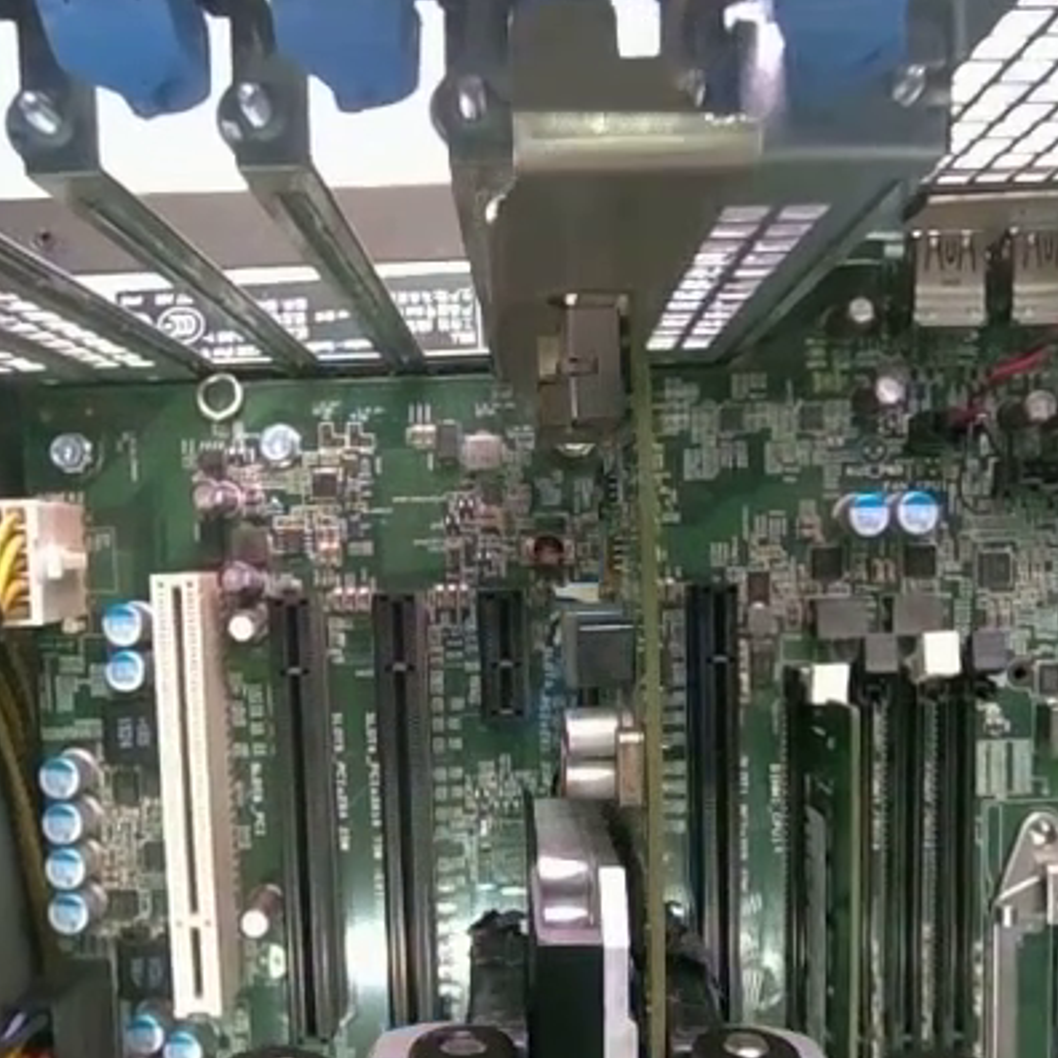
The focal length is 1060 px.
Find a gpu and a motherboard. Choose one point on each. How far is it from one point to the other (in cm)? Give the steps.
Gpu: pixel (583, 1053), depth ≈ 12.0 cm
Motherboard: pixel (431, 519), depth ≈ 20.9 cm
Offset across the image ≈ 7.6 cm
Depth offset = 20.9 − 12.0 = 8.9 cm
Straight-line distance = √(offset across the image² + depth offset²) = √(7.6² + 8.9²) = 11.7 cm
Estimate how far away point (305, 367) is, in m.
0.205
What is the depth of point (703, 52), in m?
0.096
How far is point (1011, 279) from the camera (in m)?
0.189
